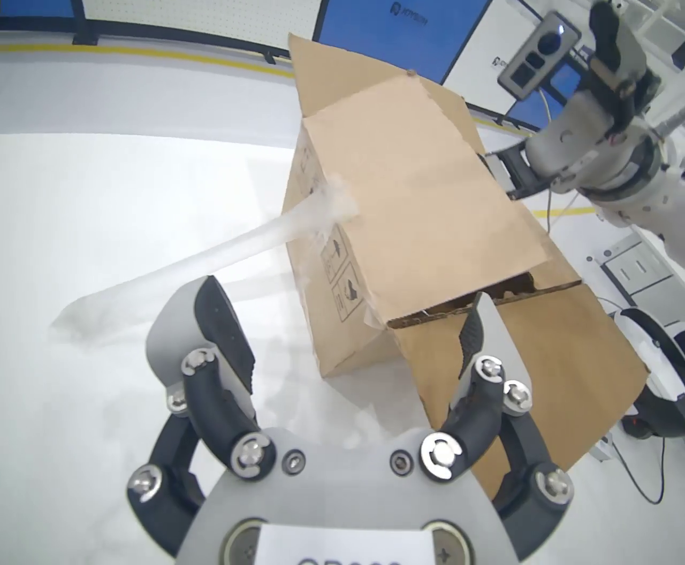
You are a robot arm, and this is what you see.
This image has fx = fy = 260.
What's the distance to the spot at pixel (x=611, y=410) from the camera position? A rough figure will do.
19 centimetres
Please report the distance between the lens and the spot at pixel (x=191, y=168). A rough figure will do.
38 centimetres
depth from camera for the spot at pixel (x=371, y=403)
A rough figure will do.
29 centimetres
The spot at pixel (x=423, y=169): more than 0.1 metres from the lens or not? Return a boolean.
true
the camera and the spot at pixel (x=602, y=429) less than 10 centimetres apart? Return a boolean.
false
